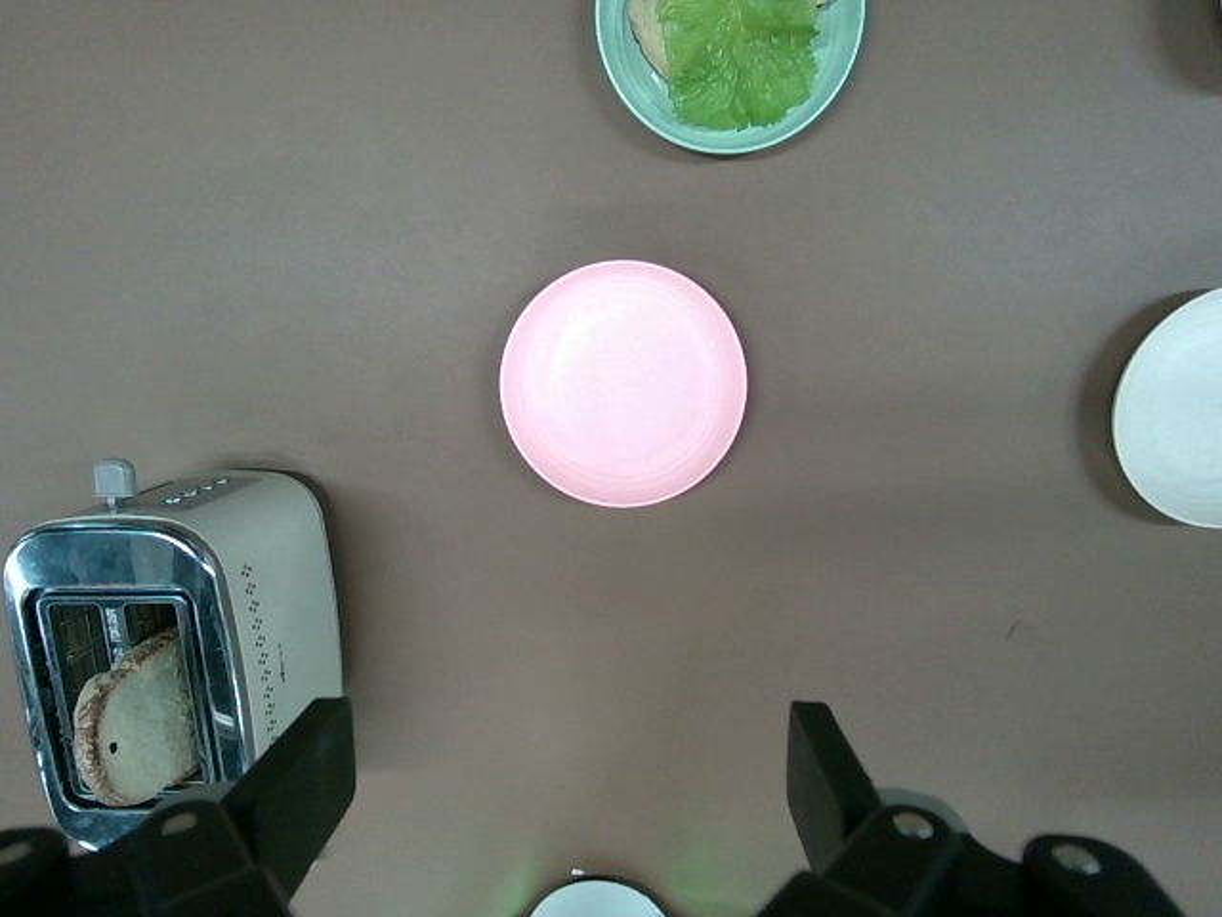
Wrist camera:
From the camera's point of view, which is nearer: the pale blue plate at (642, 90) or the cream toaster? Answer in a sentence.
Of the pale blue plate at (642, 90) and the cream toaster, the shallower in depth is the cream toaster.
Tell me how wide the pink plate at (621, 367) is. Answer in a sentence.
From the image, the width of the pink plate at (621, 367) is estimated at 7.9 inches.
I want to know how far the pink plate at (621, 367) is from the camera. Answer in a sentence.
Judging by eye, the pink plate at (621, 367) is 24.3 inches from the camera.
